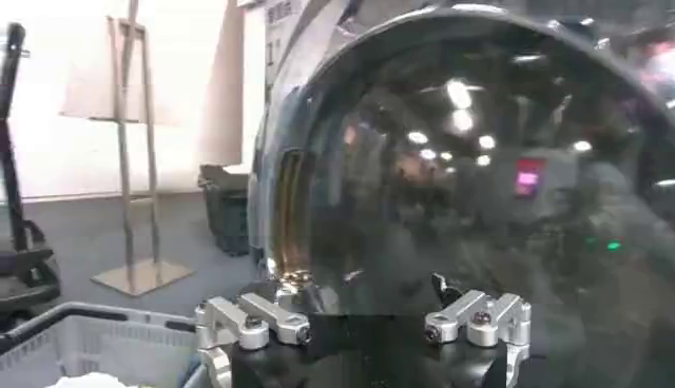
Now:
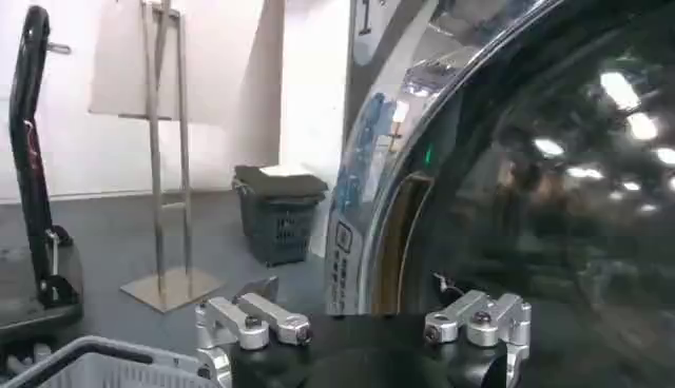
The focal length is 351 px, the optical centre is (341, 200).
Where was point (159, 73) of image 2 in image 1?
[127, 79]
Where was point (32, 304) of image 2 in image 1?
[16, 283]
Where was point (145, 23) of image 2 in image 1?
[112, 36]
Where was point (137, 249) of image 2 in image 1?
[107, 244]
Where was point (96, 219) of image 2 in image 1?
[63, 219]
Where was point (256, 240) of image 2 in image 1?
[221, 233]
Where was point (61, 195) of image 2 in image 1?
[25, 197]
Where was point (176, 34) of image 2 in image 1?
[142, 45]
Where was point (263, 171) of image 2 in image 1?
[225, 169]
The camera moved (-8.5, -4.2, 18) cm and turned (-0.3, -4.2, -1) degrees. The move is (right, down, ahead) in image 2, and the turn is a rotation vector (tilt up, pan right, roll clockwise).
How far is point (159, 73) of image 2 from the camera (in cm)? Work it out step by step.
Match in image 1: (127, 79)
Lens distortion: small
With the camera's turn undone = (127, 79) rotated by (0.3, 4.2, 1) degrees = (163, 78)
Shift in y = 78 − 73 = 5 px, too small to triangulate
Depth by eye ≈ 127.2 cm
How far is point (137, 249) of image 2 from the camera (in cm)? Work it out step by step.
Match in image 1: (107, 244)
Lens distortion: small
With the camera's turn undone = (107, 244) rotated by (0.3, 4.2, 1) degrees = (142, 237)
Shift in y = 237 − 249 = -12 px
Pixels from centre = 237 − 200 = 37 px
Depth = (focal length × move down − pixels from centre × move ahead) / shift = (351 × (-4.2) − 37 × 18) / (-12) = (-1474.2 − 666) / (-12) = -2140.2 / (-12) = 178.3 cm
